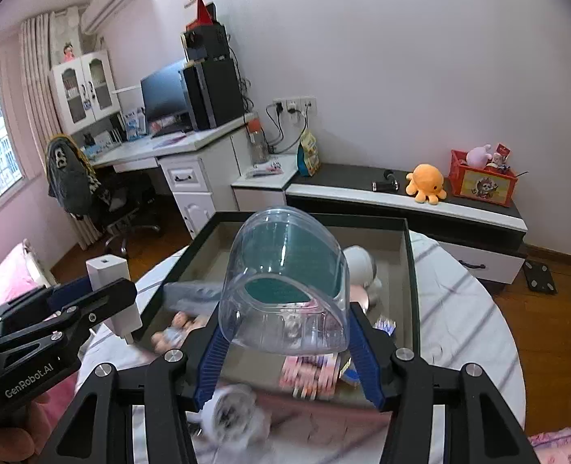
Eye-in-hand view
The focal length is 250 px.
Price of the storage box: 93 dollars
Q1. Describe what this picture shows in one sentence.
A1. A black gripper holds a clear, rounded object above an open box of assorted items on a white table, with a desk, shelves and a window in the room behind.

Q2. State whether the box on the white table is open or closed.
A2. The box is open at the top.

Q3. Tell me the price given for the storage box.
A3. The storage box is priced at 93 dollars.

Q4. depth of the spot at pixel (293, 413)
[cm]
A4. about 18.5cm

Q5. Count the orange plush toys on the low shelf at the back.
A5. One plush toy.

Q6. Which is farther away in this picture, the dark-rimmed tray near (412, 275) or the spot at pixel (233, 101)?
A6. the spot at pixel (233, 101)

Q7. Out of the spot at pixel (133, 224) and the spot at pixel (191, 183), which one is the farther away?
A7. the spot at pixel (133, 224)

